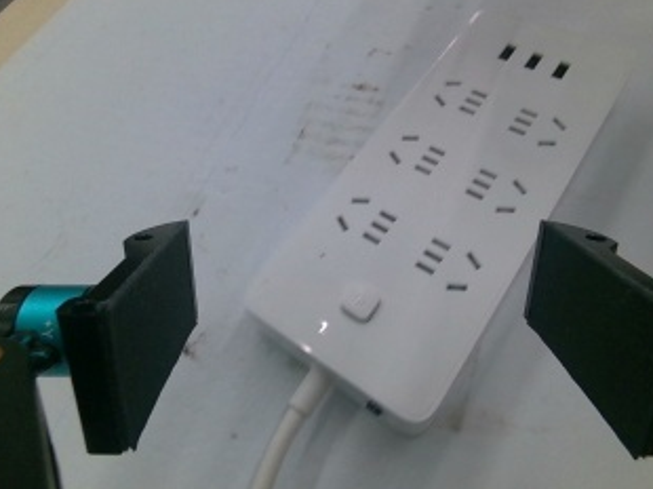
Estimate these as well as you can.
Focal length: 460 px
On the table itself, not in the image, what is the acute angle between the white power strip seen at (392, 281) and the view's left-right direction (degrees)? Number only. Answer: 54
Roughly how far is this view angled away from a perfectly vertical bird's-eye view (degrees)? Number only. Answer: 30
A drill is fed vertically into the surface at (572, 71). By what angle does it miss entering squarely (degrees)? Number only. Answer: 1
